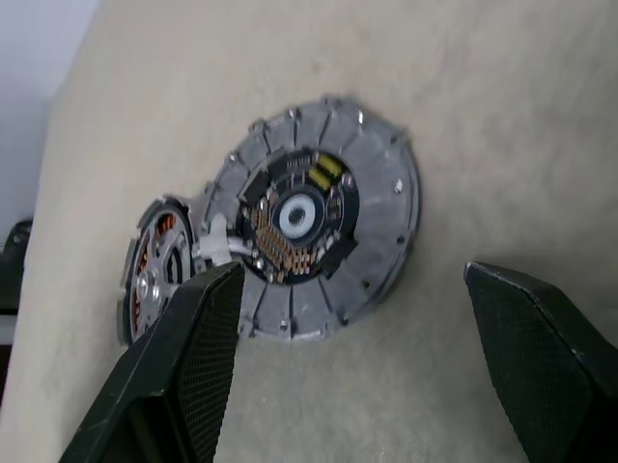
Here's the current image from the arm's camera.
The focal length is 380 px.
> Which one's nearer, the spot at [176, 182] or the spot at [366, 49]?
The spot at [366, 49], by the look of it.
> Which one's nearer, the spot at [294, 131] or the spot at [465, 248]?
The spot at [465, 248], by the look of it.
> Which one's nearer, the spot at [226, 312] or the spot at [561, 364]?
The spot at [561, 364], by the look of it.
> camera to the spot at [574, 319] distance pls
It's about 6.8 centimetres away.
